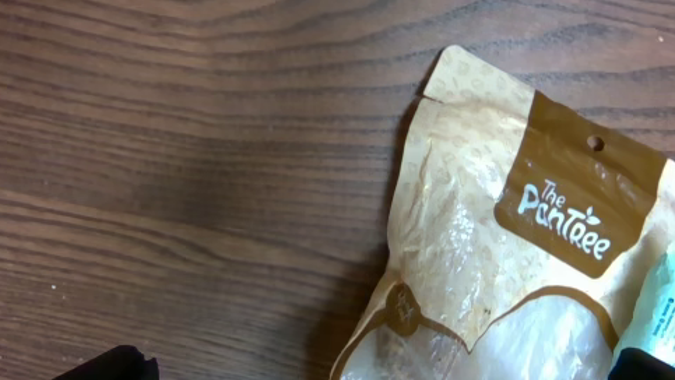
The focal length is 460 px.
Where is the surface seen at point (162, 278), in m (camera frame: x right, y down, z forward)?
(-0.083, 0.042, 0.219)

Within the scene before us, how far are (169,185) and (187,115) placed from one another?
33 mm

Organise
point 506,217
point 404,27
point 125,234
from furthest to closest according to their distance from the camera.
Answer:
point 125,234, point 404,27, point 506,217

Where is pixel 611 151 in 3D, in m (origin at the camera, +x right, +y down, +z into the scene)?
(0.118, -0.017, 0.188)

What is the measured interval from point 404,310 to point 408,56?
0.354 ft

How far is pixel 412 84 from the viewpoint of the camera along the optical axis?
199 mm

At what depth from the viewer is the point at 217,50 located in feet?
0.667

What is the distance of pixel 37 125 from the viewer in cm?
21.3

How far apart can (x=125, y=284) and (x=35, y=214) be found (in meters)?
0.052

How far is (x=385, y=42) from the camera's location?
19.8 cm

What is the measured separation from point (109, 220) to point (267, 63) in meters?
0.103

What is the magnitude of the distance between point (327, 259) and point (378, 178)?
4.5cm

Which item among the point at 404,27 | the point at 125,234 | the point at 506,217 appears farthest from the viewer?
the point at 125,234

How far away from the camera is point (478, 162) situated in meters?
0.175

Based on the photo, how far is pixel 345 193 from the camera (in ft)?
0.682

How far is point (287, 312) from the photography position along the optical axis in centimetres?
21.7

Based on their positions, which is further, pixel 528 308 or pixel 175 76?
pixel 175 76

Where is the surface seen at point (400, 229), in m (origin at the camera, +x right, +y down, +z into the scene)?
(0.026, 0.016, 0.183)

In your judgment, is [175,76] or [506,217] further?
[175,76]

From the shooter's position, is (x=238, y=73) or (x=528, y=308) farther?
(x=238, y=73)

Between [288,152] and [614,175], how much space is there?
0.462 ft

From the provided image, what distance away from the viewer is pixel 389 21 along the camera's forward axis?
0.197m

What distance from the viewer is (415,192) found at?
18.0 centimetres
